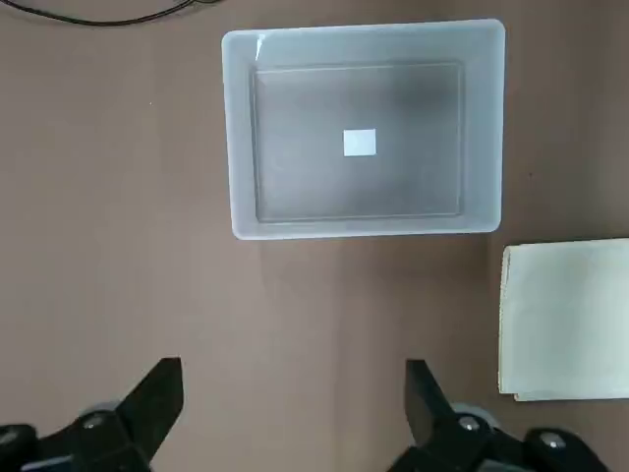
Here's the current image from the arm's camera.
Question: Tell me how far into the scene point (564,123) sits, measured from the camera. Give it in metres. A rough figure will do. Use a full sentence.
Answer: Relative to the camera, point (564,123) sits at a depth of 0.54 metres.

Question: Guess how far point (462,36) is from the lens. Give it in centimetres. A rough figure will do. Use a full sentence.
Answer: Point (462,36) appears at a camera distance of 46 centimetres.

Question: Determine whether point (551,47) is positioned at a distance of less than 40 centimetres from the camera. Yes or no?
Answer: No.

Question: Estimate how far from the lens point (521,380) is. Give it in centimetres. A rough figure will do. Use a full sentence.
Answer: The distance from the camera to point (521,380) is 57 centimetres.

